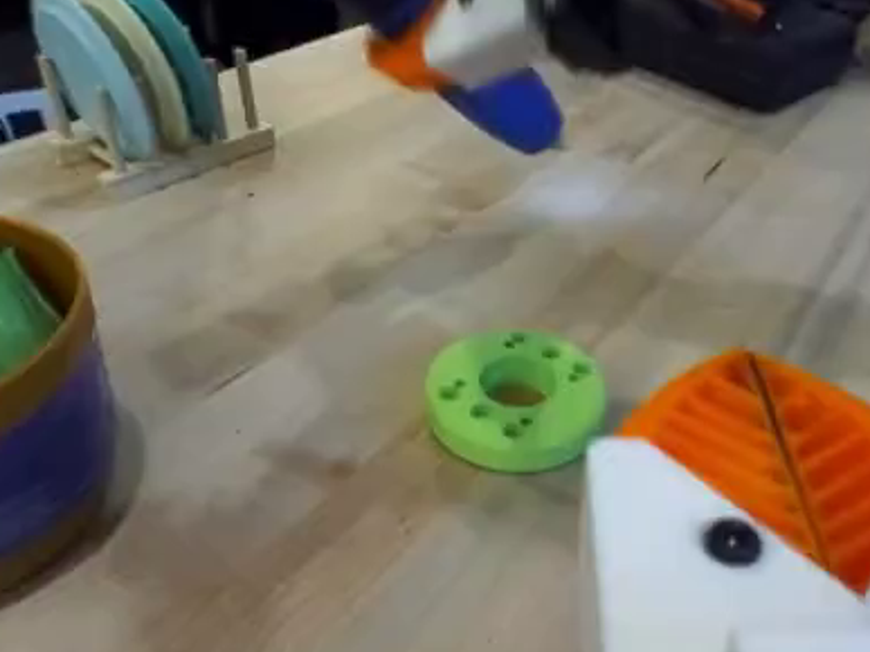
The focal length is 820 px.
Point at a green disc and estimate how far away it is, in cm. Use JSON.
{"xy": [511, 381], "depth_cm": 41.6}
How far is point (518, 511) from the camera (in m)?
0.36
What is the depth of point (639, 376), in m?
0.44
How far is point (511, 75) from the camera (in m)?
0.36
